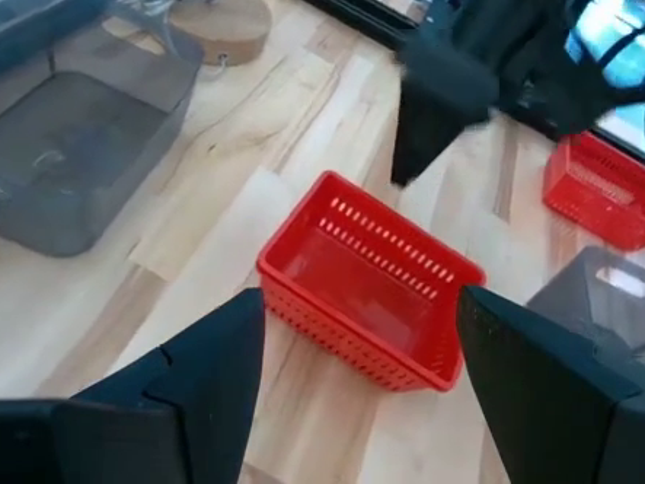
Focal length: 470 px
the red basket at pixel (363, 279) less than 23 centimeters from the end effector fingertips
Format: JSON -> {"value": false}
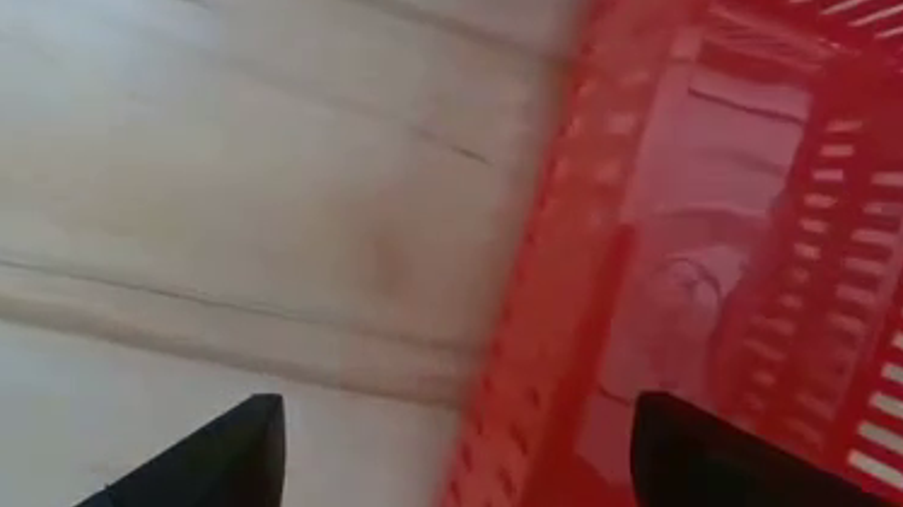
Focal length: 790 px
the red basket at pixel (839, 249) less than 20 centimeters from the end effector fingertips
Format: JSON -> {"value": true}
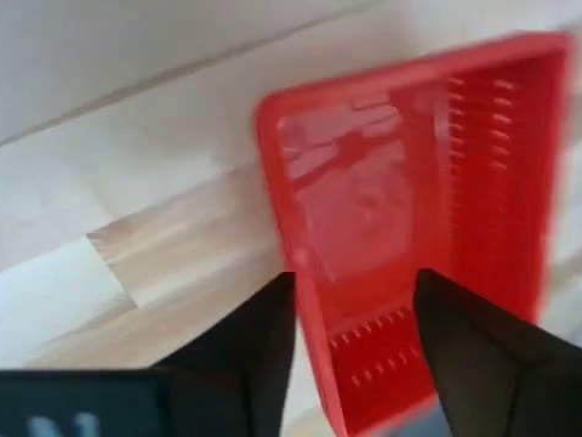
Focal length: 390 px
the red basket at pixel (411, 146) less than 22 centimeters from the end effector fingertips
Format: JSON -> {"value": true}
